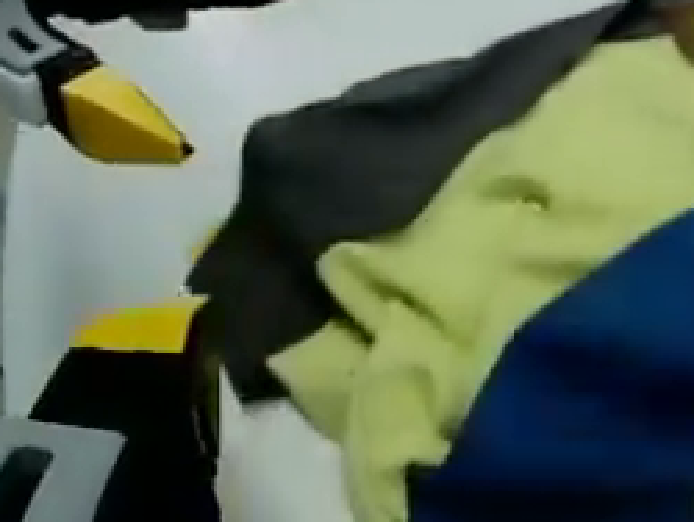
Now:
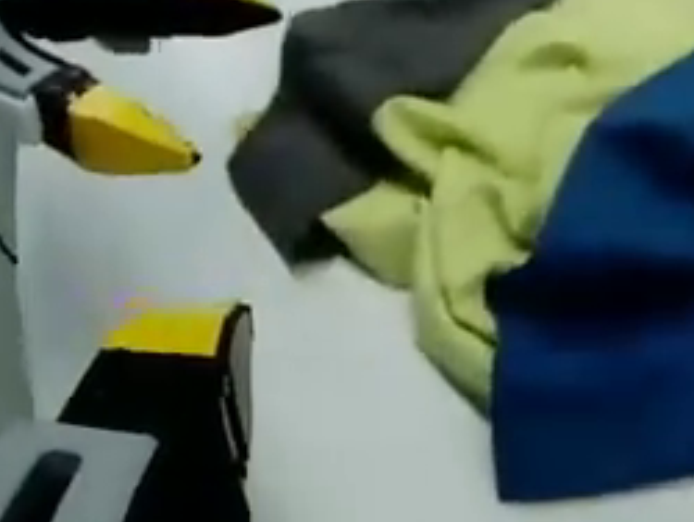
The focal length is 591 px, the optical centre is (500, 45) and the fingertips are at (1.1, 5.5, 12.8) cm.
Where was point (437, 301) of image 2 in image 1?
[362, 474]
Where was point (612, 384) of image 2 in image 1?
out of view
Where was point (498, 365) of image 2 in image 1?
out of view
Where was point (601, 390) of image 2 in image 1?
out of view
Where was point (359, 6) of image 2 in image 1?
[321, 111]
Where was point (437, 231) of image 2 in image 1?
[365, 407]
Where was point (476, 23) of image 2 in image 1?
[444, 134]
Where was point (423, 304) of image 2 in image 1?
[352, 467]
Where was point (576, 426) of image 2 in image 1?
out of view
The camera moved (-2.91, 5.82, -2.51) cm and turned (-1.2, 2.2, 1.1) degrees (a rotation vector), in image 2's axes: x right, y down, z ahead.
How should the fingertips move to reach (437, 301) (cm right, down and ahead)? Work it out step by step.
In image 1: (362, 474)
Lens distortion: too large to triangulate
Depth ≈ 17.6 cm
Right of the camera ≈ -2.0 cm
Down from the camera ≈ 8.2 cm
Offset = (right, down, depth) - fingertips = (-2.0, 8.2, 17.6) - (1.1, 5.5, 12.8) = (-3.1, 2.7, 4.8) cm
If I closed now, would that point be between the fingertips? no
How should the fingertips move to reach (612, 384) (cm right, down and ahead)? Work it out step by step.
In image 1: out of view, so can't triangulate
Depth ≈ 14.8 cm
Right of the camera ≈ 3.2 cm
Down from the camera ≈ 9.8 cm
Offset = (right, down, depth) - fingertips = (3.2, 9.8, 14.8) - (1.1, 5.5, 12.8) = (2.1, 4.3, 2.0) cm
If I closed now, would that point be between the fingertips? no
